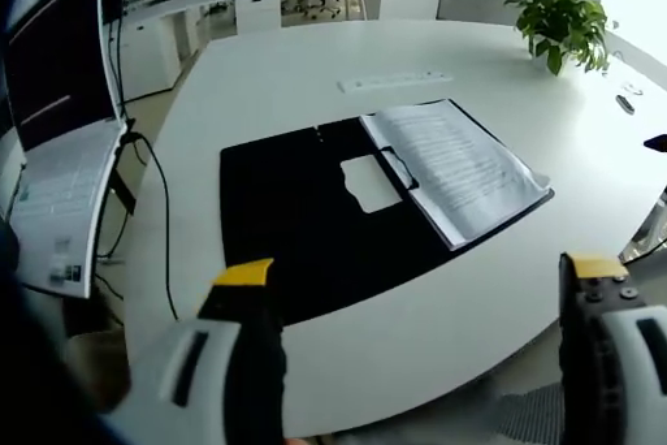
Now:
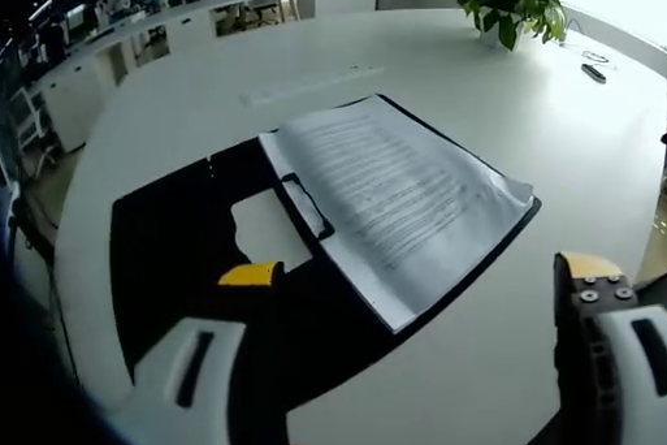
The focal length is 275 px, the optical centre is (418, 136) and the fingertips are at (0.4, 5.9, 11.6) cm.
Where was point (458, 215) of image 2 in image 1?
[498, 188]
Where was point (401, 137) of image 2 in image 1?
[465, 133]
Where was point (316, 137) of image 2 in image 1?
[406, 124]
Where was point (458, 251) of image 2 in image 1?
[496, 209]
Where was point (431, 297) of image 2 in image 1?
[476, 232]
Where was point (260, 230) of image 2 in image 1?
[363, 181]
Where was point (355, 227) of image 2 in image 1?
[433, 184]
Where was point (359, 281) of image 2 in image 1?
[434, 216]
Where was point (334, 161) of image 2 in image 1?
[420, 142]
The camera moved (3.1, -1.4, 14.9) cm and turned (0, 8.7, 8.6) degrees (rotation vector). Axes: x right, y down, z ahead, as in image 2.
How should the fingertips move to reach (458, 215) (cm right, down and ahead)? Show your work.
In image 1: (498, 188)
Lens distortion: small
Corrected for the turn = (498, 188) rotated by (0, -8.7, -8.6) degrees = (461, 177)
Disparity in y = 177 - 215 = -38 px
Pixels from centre = 177 - 136 = 41 px
Depth = (focal length · move down - pixels from centre · move ahead) / disparity = (275 · (-1.4) - 41 · 14.9) / (-38) = (-385 - 610.9) / (-38) = -995.9 / (-38) = 26.2 cm
Right of the camera ≈ 4.0 cm
Down from the camera ≈ 7.9 cm
From the fingertips = (right, down, depth) - fingertips = (4.0, 7.9, 26.2) - (0.4, 5.9, 11.6) = (3.6, 2.0, 14.6) cm
Between the fingers? no
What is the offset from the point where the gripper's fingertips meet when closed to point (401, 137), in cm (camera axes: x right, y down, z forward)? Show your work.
In image 1: (465, 133)
Lens distortion: small
Corrected for the turn = (465, 133) rotated by (0, -8.7, -8.6) degrees = (422, 129)
Disparity in x = 422 - 401 = 21 px
Pixels from centre = 422 - 418 = 4 px
Depth = (focal length · move right - pixels from centre · move ahead) / disparity = (275 · 3.1 - 4 · 14.9) / 21 = (852.5 - 59.6) / 21 = 792.9 / 21 = 37.8 cm
Right of the camera = (x - centre x) · depth / focal length = (401 - 418) · 37.8 / 275 = -2.3 cm
Down from the camera = (y - centre y) · depth / focal length = (137 - 136) · 37.8 / 275 = 0.1 cm
From the fingertips = (right, down, depth) - fingertips = (-2.3, 0.1, 37.8) - (0.4, 5.9, 11.6) = (-2.7, -5.8, 26.2) cm
Between the fingers? no
